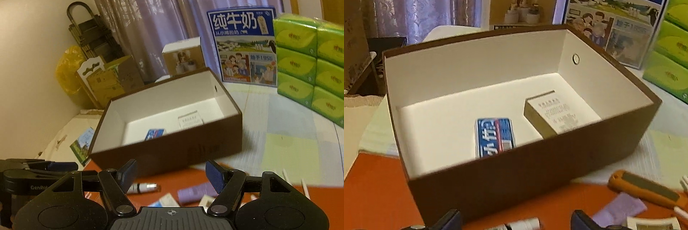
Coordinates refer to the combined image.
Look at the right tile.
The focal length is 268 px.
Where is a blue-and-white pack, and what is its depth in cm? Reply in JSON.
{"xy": [494, 136], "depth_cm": 37.2}
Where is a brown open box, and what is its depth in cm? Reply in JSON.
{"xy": [541, 169], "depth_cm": 30.3}
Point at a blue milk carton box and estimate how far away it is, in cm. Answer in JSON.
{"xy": [616, 15], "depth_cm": 52.3}
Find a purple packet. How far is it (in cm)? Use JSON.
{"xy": [620, 206], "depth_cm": 33.7}
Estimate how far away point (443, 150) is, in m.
0.388
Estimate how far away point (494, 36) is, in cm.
41.9
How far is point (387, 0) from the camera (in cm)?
133.1
